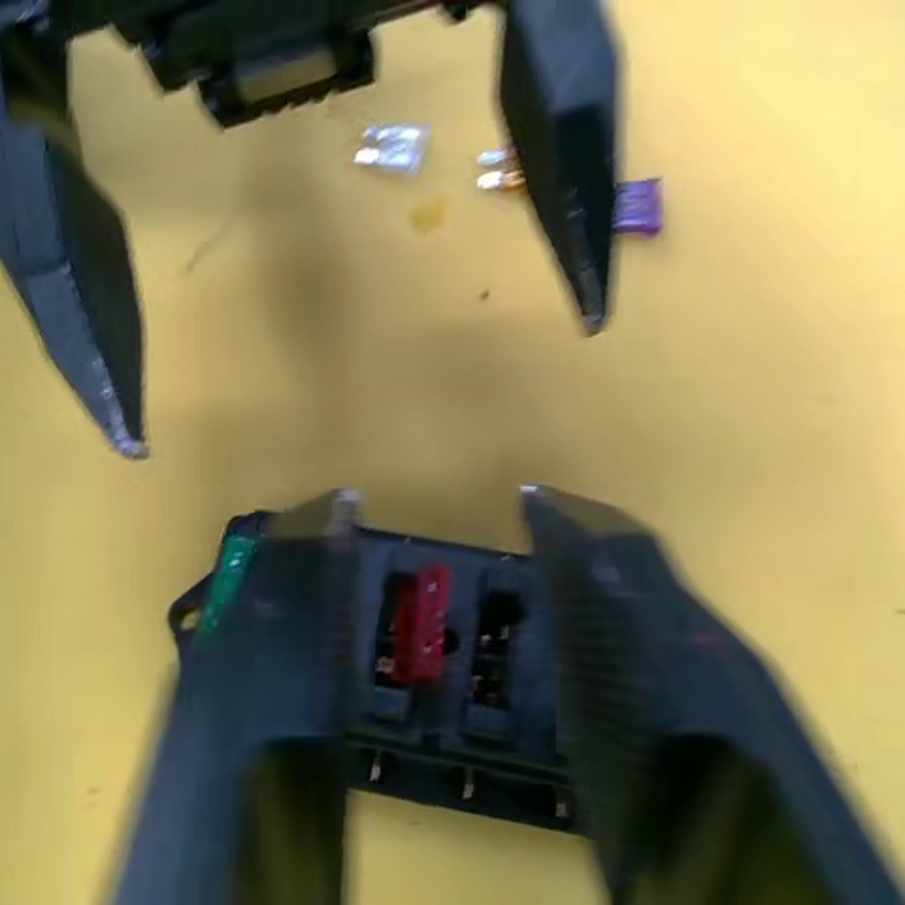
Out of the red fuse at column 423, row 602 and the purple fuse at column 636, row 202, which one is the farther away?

the purple fuse

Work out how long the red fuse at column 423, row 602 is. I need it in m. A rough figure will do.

0.02 m

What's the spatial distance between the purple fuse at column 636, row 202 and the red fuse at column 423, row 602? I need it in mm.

136 mm

